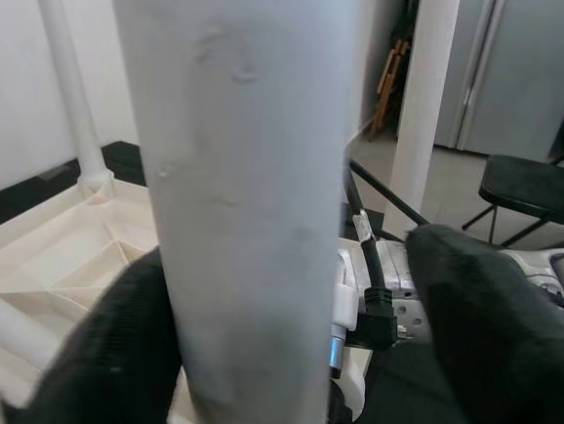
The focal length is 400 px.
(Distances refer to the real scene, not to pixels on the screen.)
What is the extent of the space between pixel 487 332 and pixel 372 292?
0.513 feet

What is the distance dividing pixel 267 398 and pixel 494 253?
0.166 feet

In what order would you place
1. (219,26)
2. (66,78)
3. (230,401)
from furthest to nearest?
1. (66,78)
2. (230,401)
3. (219,26)

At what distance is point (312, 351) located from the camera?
7.5 centimetres

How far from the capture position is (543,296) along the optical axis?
64 mm

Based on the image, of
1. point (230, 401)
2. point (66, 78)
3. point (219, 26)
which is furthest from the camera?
point (66, 78)

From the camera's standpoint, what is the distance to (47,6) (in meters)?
0.46

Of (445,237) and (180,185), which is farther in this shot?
(445,237)

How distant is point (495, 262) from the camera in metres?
0.07

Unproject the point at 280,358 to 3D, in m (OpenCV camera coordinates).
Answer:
(0.000, 0.026, 0.071)

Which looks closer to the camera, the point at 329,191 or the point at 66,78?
the point at 329,191

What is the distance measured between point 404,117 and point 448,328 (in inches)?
17.94

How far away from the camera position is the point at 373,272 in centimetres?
22.8

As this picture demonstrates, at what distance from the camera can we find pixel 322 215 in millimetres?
64

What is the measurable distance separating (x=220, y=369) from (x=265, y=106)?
0.05 meters

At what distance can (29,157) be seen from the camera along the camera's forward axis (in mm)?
681

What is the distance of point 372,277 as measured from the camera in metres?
0.23

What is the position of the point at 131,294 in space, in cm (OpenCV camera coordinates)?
(-2.6, 1.4, 6.9)

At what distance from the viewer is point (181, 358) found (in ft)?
0.25

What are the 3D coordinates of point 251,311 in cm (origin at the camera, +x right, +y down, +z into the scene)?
(-0.5, 1.6, 6.5)

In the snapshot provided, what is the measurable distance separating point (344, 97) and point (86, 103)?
0.56m

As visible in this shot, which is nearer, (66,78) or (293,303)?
(293,303)
